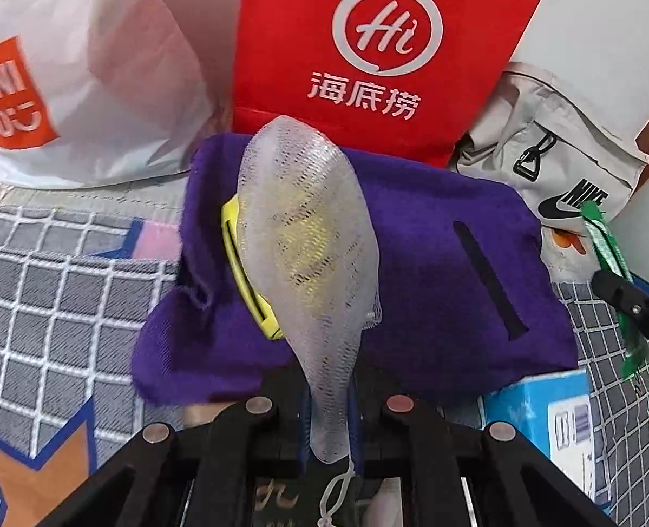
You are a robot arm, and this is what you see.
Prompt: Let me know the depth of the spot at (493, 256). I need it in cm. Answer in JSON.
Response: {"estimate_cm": 31.3}

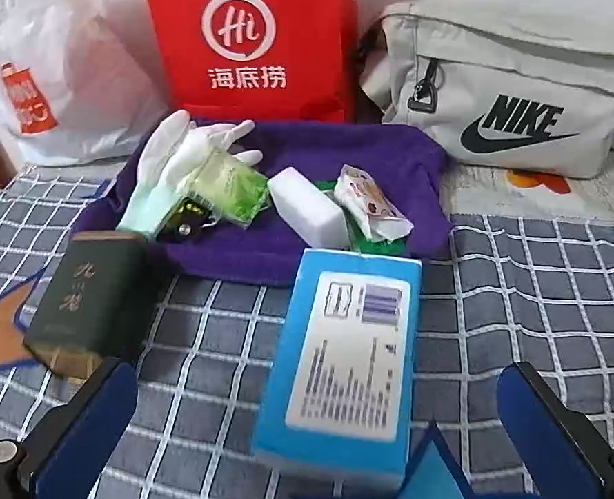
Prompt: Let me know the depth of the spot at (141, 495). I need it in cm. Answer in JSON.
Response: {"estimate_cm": 24.5}

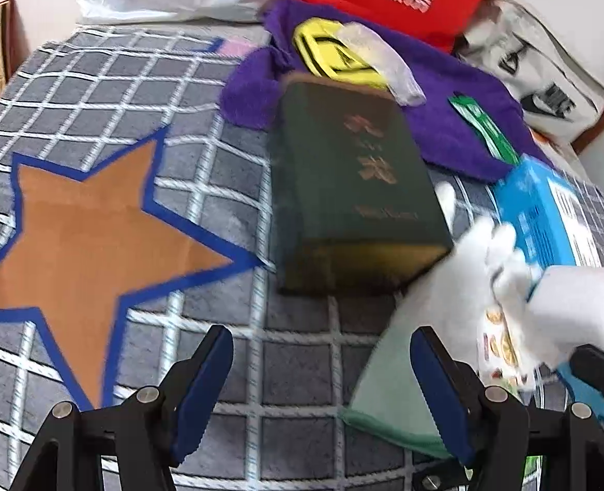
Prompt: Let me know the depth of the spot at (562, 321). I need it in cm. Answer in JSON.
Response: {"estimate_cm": 10.7}

